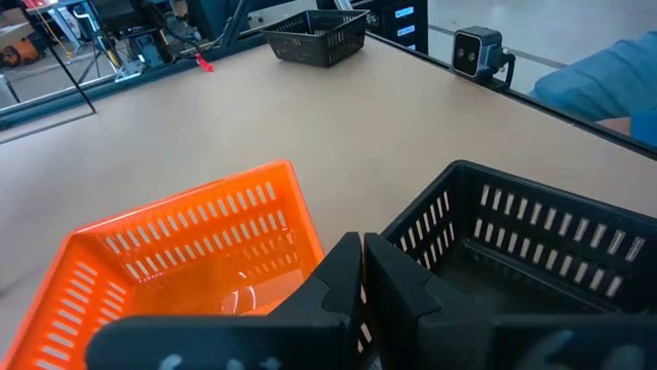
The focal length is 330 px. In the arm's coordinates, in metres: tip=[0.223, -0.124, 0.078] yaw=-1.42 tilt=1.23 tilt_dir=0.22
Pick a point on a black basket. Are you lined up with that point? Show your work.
Black basket: at (534, 247)
Where the gripper would land if lowered straight down: (386, 369)
Gap right in the picture ≈ 0.089 m
Gap up in the picture ≈ 0.048 m
Picture right, in the arm's axes = (cos(yaw), sin(yaw)) = (cos(-1.42), sin(-1.42)) = (0.150, -0.989)
Picture up, in the arm's axes = (-sin(yaw), cos(yaw)) = (0.989, 0.150)
Move = gap right · picture right + gap up · picture up = 0.089 · (0.150, -0.989) + 0.048 · (0.989, 0.150) = (0.061, -0.081) m
New position = tip + move = (0.223, -0.124) + (0.061, -0.081) = (0.284, -0.205) m
Length of the move = √(0.061² + (-0.081)²) = 0.101 m
Lined up (within 0.02 m)? 0.101 ≥ 0.02, so no
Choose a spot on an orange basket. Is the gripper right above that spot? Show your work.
Orange basket: at (195, 247)
Where the gripper would land if lowered straight down: (386, 369)
Gap right in the picture ≈ -0.127 m
Gap up in the picture ≈ 0.085 m
Picture right, in the arm's axes = (cos(yaw), sin(yaw)) = (cos(-1.42), sin(-1.42)) = (0.150, -0.989)
Picture up, in the arm's axes = (-sin(yaw), cos(yaw)) = (0.989, 0.150)
Move = gap right · picture right + gap up · picture up = -0.127 · (0.150, -0.989) + 0.085 · (0.989, 0.150) = (0.065, 0.138) m
New position = tip + move = (0.223, -0.124) + (0.065, 0.138) = (0.288, 0.014) m
Length of the move = √(0.065² + 0.138²) = 0.153 m
Lined up (within 0.02 m)? 0.153 ≥ 0.02, so no
